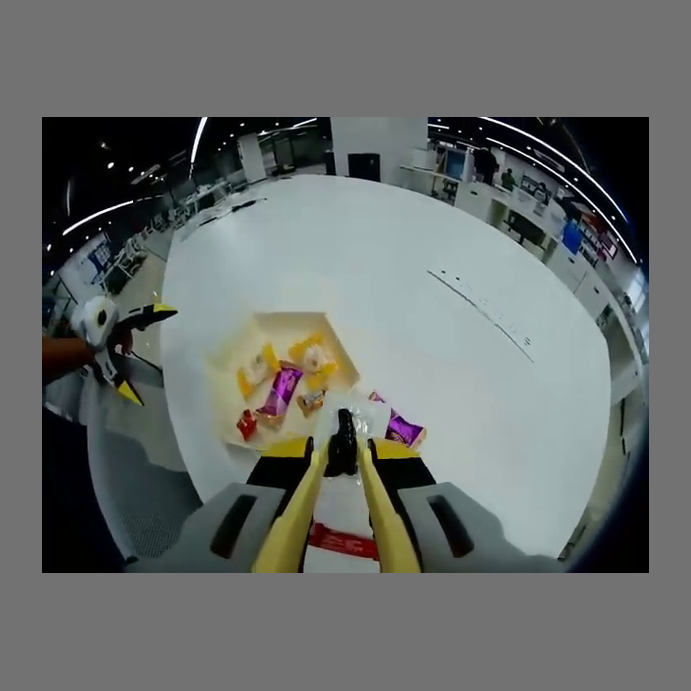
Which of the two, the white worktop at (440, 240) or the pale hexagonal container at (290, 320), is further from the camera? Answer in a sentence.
Between the white worktop at (440, 240) and the pale hexagonal container at (290, 320), the one lying at greater depth is the white worktop.

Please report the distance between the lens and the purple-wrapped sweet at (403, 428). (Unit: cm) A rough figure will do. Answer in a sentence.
The image puts the purple-wrapped sweet at (403, 428) at a depth of 21 cm.

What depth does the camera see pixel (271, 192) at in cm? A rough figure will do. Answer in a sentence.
Judging by eye, pixel (271, 192) is 91 cm from the camera.

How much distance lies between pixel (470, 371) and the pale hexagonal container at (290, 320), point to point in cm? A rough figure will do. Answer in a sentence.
From pixel (470, 371) to the pale hexagonal container at (290, 320) it is 28 cm.

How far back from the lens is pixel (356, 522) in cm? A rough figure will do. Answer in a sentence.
Relative to the camera, pixel (356, 522) sits at a depth of 17 cm.

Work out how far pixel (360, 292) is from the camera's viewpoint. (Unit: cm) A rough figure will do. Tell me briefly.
The camera's distance to pixel (360, 292) comes out to 35 cm.

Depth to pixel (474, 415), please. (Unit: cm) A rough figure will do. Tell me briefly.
Pixel (474, 415) has a depth from the camera of 22 cm.

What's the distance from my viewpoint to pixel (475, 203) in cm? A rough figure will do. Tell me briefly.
Pixel (475, 203) lies at roughly 126 cm from the camera.

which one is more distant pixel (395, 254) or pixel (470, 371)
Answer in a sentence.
Between pixel (395, 254) and pixel (470, 371), the greater distance from the camera belongs to pixel (395, 254).

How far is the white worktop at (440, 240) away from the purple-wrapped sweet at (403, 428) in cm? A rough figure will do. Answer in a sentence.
From the white worktop at (440, 240) to the purple-wrapped sweet at (403, 428) it is 50 cm.

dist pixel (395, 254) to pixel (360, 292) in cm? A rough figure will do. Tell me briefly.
Straight-line distance, pixel (395, 254) to pixel (360, 292): 16 cm.

